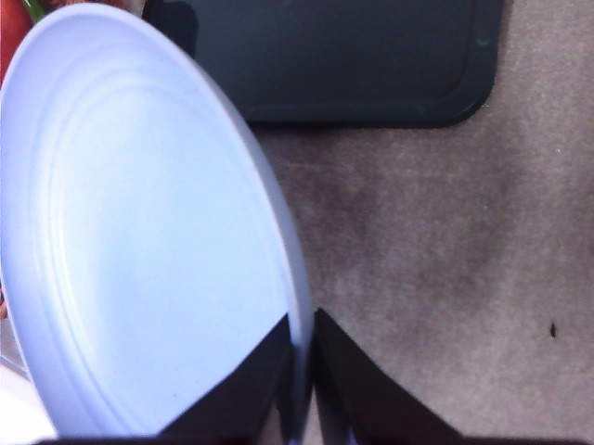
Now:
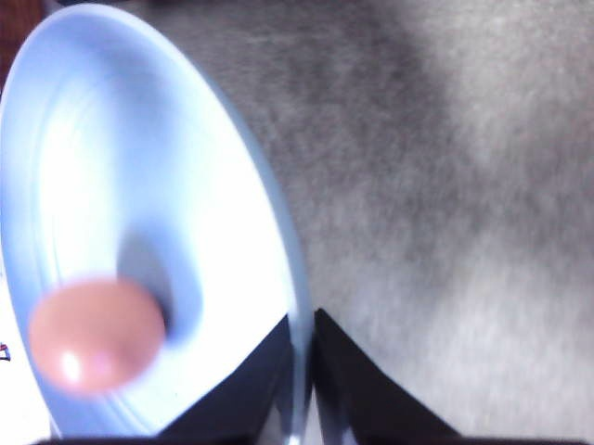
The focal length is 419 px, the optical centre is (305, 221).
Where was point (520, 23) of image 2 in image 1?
[461, 179]
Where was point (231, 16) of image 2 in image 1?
[276, 148]
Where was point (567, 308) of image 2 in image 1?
[492, 353]
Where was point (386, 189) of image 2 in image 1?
[375, 269]
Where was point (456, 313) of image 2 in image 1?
[419, 360]
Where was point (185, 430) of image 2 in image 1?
on the gripper
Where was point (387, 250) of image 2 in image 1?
[372, 313]
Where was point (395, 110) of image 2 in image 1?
[385, 219]
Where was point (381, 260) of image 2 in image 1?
[367, 321]
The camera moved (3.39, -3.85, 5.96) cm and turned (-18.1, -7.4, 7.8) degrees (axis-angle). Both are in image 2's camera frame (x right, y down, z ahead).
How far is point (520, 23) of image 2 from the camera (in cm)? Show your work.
Same point in image 1: (461, 179)
Lens distortion: small
Without the rotation = (461, 179) rotated by (18.1, 7.4, -7.8) degrees = (528, -1)
Parallax in y = -1 - 23 = -24 px
Pixels from centre = -1 - 221 = -222 px
Depth = (focal length * move down - pixels from centre * move ahead) / parallax = (419 * (-3.85) - (-222) * 5.96) / (-24) = (-1613.15 - (-1323.12)) / (-24) = -290.03 / (-24) = 12.1 cm
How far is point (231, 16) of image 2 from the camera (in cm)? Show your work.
Same point in image 1: (276, 148)
Lens distortion: small
Without the rotation = (276, 148) rotated by (18.1, 7.4, -7.8) degrees = (310, 1)
Parallax in x = 310 - 231 = 79 px
Pixels from centre = 310 - 305 = 5 px
Depth = (focal length * move right - pixels from centre * move ahead) / parallax = (419 * 3.39 - 5 * 5.96) / 79 = (1420.41 - 29.8) / 79 = 1390.61 / 79 = 17.6 cm
